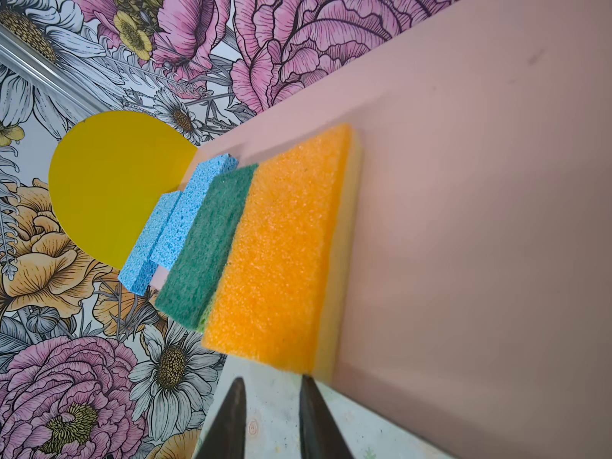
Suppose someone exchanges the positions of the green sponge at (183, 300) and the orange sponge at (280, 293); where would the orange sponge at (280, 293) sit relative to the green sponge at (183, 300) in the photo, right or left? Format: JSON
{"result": "left"}
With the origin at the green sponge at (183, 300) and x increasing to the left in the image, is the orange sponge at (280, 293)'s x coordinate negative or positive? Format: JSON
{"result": "negative"}
